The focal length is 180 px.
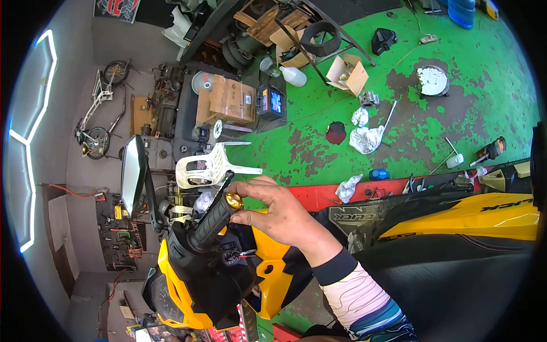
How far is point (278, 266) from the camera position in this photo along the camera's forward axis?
1.836 feet

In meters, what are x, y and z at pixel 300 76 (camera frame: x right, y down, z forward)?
(0.197, -0.775, 1.368)

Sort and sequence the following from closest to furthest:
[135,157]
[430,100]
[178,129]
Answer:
[135,157] → [430,100] → [178,129]

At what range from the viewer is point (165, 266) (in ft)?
0.789

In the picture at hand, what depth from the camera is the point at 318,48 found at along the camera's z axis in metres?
0.917

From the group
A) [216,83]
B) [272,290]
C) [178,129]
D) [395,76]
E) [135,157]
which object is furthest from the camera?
[178,129]

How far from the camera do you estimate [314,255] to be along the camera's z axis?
0.746ft

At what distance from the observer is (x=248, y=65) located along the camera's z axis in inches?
82.03

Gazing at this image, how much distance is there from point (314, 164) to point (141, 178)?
1268 millimetres

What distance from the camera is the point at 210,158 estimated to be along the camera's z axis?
1.801m

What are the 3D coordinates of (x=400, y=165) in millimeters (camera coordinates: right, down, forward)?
(762, -7, 892)

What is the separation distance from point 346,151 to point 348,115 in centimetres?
26.8

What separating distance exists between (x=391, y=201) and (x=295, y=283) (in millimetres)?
499

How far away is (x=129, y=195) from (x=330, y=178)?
1.228 meters

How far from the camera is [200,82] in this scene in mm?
2066

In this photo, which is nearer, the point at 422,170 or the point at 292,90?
the point at 422,170

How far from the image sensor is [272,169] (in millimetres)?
1706

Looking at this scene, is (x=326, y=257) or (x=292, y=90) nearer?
(x=326, y=257)

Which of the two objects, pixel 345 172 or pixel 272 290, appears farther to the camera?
pixel 345 172

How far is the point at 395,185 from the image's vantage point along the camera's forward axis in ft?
2.677

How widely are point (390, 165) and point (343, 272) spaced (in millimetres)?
978

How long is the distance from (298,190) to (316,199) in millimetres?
163

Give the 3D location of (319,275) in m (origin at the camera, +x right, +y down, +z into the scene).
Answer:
(0.065, 0.171, 0.231)
